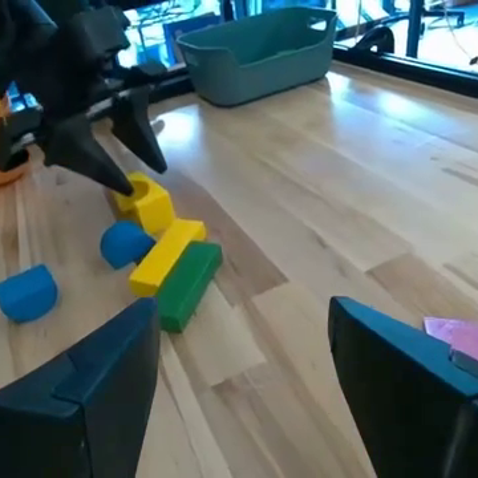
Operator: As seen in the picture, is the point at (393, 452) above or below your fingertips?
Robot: In the picture, the point at (393, 452) is below the fingertips.
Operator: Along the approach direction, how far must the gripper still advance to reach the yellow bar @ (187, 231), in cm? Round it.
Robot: 21 cm from the fingertips.
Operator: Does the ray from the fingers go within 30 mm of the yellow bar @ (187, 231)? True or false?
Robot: false
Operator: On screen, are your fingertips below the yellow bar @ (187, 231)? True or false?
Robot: True.
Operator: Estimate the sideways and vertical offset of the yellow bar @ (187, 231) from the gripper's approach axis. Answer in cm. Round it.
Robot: The gripper should go 3 cm to the left and 5 cm down.
